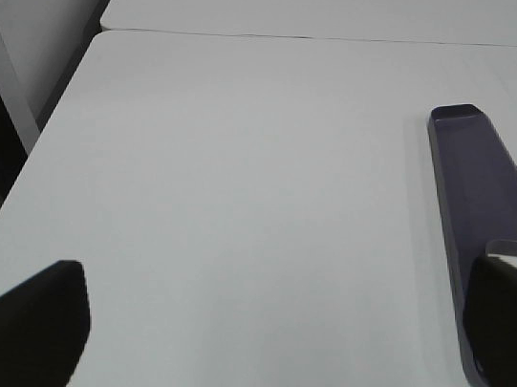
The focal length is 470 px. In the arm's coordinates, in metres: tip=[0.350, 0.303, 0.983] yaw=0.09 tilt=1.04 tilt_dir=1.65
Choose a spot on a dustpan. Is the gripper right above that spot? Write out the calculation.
Dustpan: pixel (480, 189)
Where the gripper would land: below the picture
Offset right in the picture: about 0.215 m
Offset up in the picture: about 0.227 m
Picture right, in the arm's axes = (cos(yaw), sin(yaw)) = (cos(0.09), sin(0.09)) = (0.996, 0.090)
Picture up, in the arm's axes = (-sin(yaw), cos(yaw)) = (-0.090, 0.996)
Move = offset right * picture right + offset up * picture up = 0.215 * (0.996, 0.090) + 0.227 * (-0.090, 0.996) = (0.194, 0.245) m
Goal = tip + move = (0.350, 0.303) + (0.194, 0.245) = (0.544, 0.548) m
Distance to move = sqrt(0.194^2 + 0.245^2) = 0.313 m
Lined up (within 0.02 m)? 0.313 >= 0.02, so no
